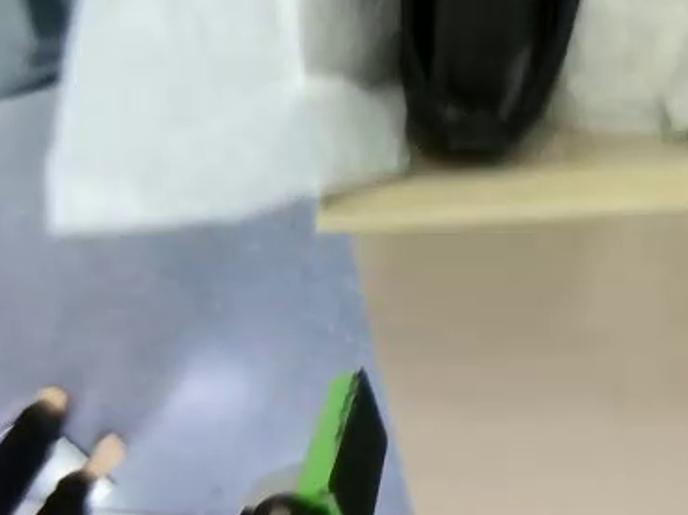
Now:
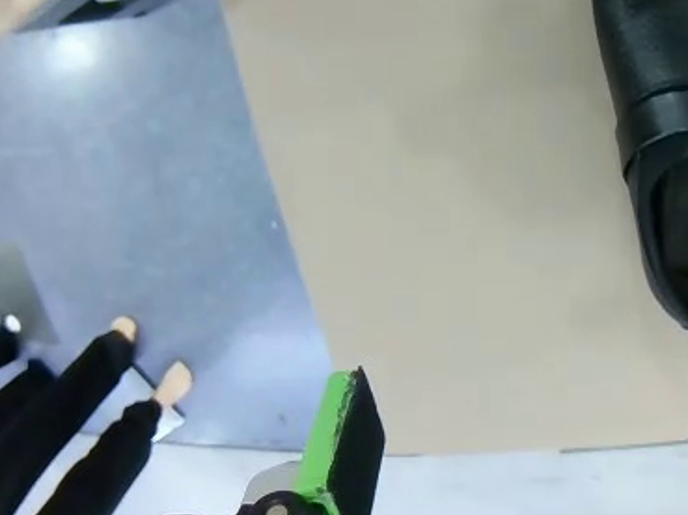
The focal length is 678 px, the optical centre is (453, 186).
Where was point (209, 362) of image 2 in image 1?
[145, 434]
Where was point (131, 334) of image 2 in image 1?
[61, 405]
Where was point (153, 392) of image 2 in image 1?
[86, 462]
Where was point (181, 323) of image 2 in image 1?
[115, 396]
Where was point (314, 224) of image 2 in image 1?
[431, 455]
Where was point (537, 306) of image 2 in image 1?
[638, 510]
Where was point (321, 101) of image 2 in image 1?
[461, 351]
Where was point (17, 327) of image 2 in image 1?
out of view
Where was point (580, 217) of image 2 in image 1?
out of view
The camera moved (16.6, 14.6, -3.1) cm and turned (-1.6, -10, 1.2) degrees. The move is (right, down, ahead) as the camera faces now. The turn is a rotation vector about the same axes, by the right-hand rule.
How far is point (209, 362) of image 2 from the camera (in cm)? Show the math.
In image 1: (145, 434)
Lens distortion: too large to triangulate
Estimated depth ≈ 182.9 cm
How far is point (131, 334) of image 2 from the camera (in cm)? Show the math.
In image 1: (61, 405)
Lens distortion: too large to triangulate
Estimated depth ≈ 183.3 cm
